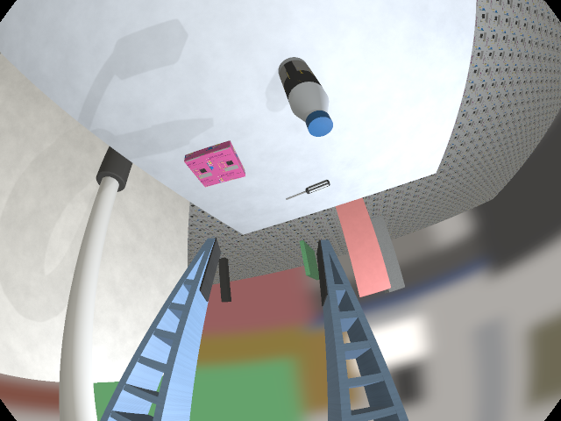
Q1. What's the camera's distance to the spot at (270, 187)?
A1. The camera is 59.9cm from the spot at (270, 187).

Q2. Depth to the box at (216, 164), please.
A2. Roughly 44.8cm from the viewpoint.

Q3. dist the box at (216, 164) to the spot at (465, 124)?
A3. Close to 217.8cm.

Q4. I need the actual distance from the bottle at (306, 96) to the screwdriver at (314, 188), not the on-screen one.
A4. About 39.6cm, straight-line.

